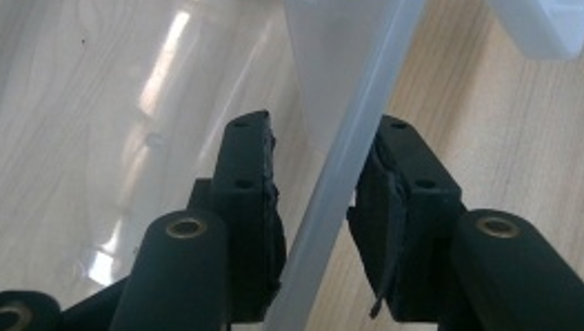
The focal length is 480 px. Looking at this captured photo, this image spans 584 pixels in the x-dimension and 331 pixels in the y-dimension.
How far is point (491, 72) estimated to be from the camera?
0.175 meters

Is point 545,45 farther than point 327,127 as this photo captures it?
No

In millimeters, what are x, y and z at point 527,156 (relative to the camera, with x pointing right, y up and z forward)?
(81, 3, 167)

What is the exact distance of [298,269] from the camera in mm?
88

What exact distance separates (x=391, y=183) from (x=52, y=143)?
0.143m

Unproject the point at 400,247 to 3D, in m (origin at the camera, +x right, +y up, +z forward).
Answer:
(0.018, -0.014, 0.082)

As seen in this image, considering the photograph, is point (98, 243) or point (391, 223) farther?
point (98, 243)

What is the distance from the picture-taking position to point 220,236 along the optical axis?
7.4 centimetres

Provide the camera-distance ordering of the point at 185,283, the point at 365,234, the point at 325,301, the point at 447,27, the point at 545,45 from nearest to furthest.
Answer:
the point at 185,283
the point at 365,234
the point at 545,45
the point at 325,301
the point at 447,27

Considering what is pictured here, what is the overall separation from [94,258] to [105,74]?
70 mm

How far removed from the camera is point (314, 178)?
0.169 meters

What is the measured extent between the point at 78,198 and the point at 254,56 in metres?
0.083

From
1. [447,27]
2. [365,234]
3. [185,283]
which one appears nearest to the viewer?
[185,283]

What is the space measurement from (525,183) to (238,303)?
0.397 feet

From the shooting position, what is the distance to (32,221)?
0.566 ft

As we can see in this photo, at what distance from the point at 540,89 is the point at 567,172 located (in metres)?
0.031

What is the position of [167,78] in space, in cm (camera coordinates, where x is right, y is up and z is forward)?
(-4.7, 3.3, 18.2)

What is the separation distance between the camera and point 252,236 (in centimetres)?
8.1

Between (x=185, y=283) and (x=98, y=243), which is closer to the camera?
(x=185, y=283)

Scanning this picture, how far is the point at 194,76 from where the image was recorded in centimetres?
18.2

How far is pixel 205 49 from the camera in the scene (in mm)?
184

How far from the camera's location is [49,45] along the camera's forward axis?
189 millimetres

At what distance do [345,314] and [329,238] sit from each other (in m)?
0.077
